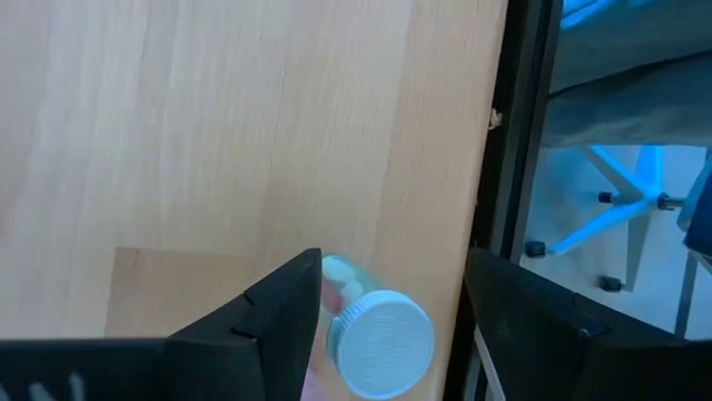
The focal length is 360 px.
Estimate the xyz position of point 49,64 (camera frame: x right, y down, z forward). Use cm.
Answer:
(-9.9, -4.5, 11.4)

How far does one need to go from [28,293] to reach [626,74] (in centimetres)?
89.2

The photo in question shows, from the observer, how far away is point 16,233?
11.4 centimetres

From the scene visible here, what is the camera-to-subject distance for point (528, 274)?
83 mm

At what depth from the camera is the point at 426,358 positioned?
92 mm

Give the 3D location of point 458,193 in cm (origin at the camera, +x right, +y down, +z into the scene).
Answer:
(4.6, -0.5, 16.7)

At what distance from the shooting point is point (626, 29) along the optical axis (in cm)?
60.3

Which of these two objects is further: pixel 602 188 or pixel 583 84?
pixel 602 188

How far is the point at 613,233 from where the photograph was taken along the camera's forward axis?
131.2 centimetres

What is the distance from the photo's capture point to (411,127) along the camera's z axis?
156 millimetres

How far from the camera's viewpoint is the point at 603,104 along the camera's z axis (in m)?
0.727

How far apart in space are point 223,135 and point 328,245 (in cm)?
5.9

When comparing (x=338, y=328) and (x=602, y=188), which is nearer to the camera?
(x=338, y=328)

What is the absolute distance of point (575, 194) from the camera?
125.3 centimetres

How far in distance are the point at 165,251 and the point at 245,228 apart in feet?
0.094

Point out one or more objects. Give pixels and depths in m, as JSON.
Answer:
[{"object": "fallen bottle", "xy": [376, 326], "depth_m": 0.088}]

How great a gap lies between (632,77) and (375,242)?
30.37 inches

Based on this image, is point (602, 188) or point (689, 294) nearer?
point (602, 188)
